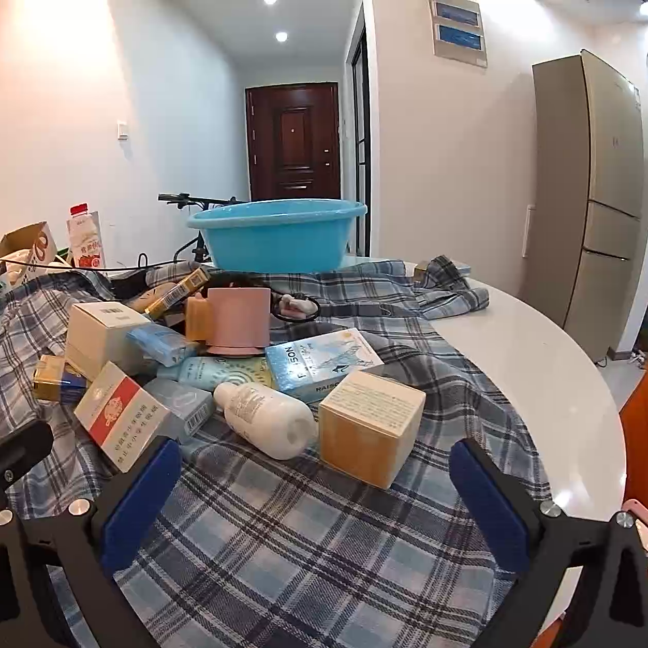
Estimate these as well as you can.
Is the white bottle's width under 2 centimetres? (Y/N) Answer: N
The cloth-covered bench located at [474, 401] or the tan box: which one is farther away from the camera? Answer: The cloth-covered bench
I need the actual distance from the white bottle located at [267, 414] to the cloth-covered bench, not the on-screen one. Answer: About 15 centimetres
How far from the pink cup located at [238, 324] is the tan box located at [370, 427]? Answer: About 17 centimetres
